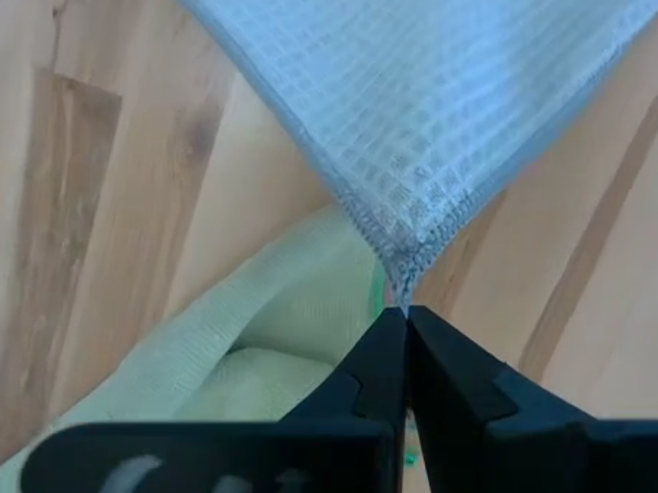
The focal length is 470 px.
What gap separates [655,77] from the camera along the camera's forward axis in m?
0.20

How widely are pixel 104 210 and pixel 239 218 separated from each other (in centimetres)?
6.4

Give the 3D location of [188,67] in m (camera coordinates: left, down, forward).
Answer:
(0.061, -0.078, 0.210)

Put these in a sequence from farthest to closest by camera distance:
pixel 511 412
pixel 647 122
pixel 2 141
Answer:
1. pixel 2 141
2. pixel 647 122
3. pixel 511 412

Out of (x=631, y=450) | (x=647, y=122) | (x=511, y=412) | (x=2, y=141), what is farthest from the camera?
(x=2, y=141)

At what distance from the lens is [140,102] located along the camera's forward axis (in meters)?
0.21

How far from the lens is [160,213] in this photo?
228mm

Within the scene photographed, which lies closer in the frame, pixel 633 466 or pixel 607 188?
pixel 633 466

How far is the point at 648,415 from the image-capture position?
242 mm

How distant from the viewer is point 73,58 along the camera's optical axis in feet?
0.69

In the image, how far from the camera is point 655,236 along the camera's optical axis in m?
0.22

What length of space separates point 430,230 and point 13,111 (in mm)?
206

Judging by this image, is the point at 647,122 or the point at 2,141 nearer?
the point at 647,122

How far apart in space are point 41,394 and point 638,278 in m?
0.31

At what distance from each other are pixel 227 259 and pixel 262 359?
0.167 feet

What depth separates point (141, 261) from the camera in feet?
0.77

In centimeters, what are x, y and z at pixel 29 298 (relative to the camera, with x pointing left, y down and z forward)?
(14.9, 2.6, 24.4)

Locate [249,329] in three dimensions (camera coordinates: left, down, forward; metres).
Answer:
(0.038, 0.040, 0.231)

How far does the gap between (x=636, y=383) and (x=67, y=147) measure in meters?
0.31

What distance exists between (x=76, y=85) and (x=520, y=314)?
0.768 ft

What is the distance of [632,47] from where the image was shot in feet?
0.64

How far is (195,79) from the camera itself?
8.31 inches
